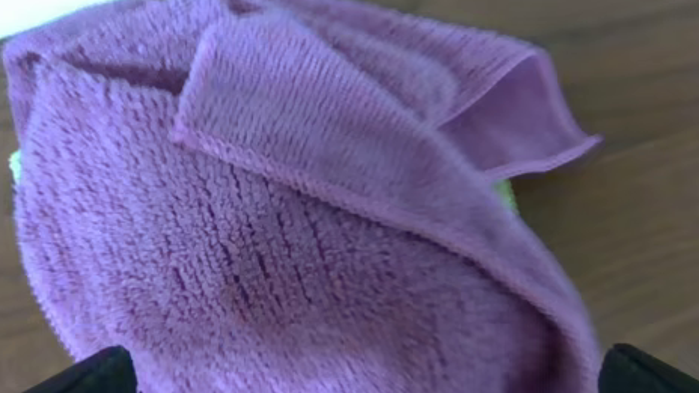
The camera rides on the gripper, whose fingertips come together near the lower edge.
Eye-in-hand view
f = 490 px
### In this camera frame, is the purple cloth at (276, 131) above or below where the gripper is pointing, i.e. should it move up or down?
up

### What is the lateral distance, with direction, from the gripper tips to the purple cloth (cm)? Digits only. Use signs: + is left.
2.3

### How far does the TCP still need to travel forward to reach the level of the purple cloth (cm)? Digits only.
5.9

